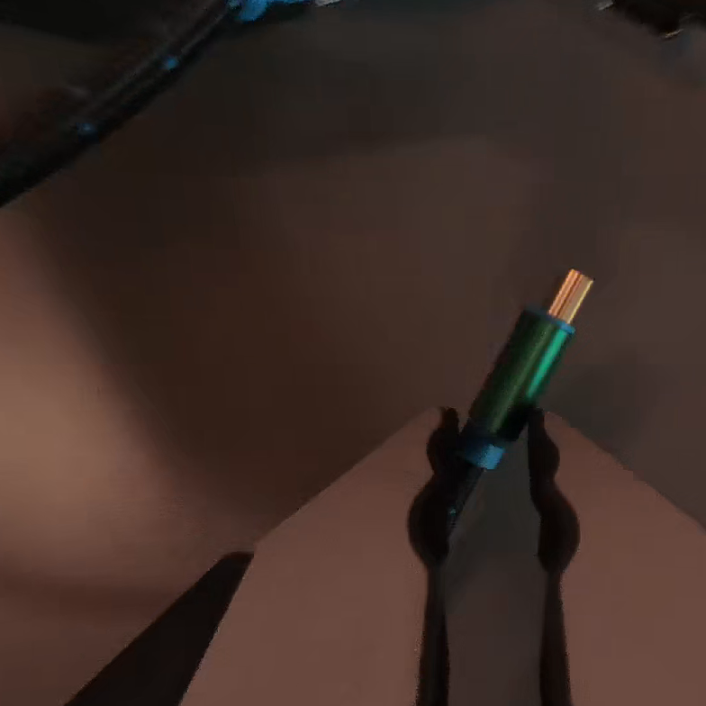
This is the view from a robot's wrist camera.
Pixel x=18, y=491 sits 18.0 cm from the camera.
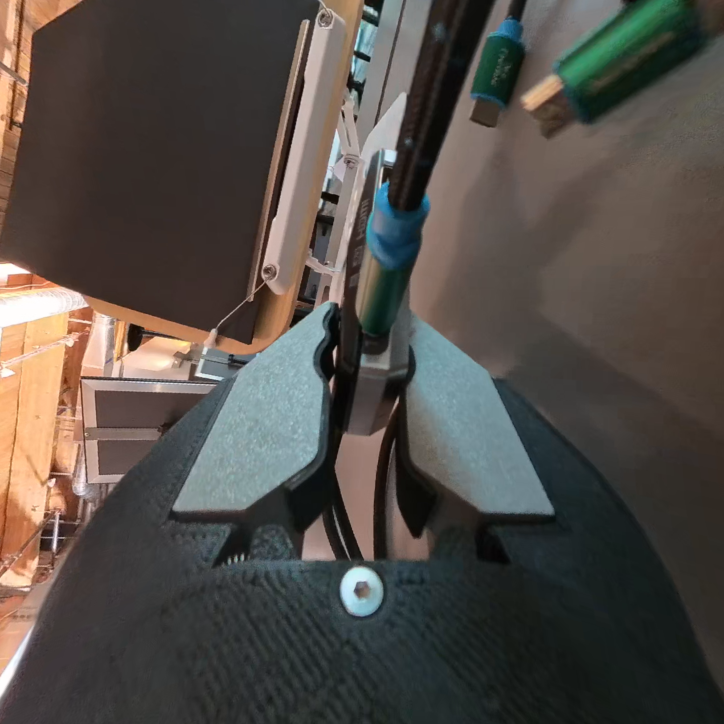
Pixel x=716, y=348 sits 7.9 cm from the camera.
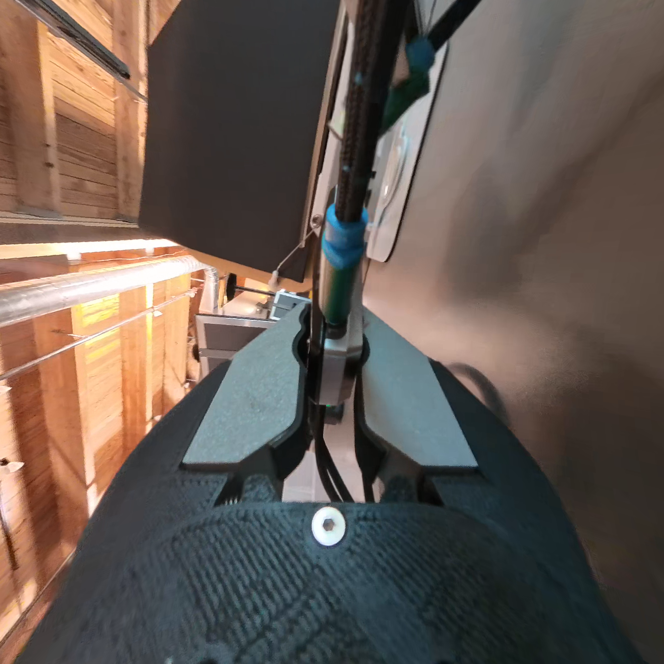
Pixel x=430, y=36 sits 10.0 cm from the camera.
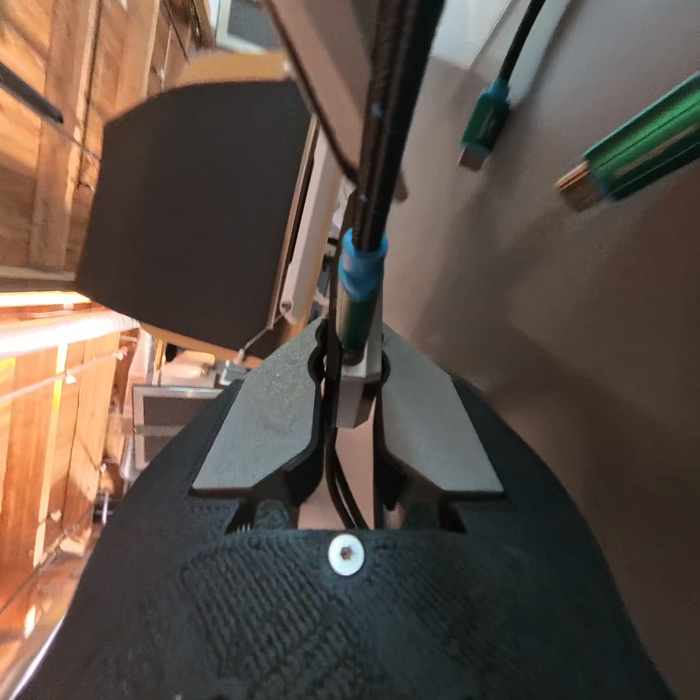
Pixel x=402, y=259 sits 27.5 cm from the camera.
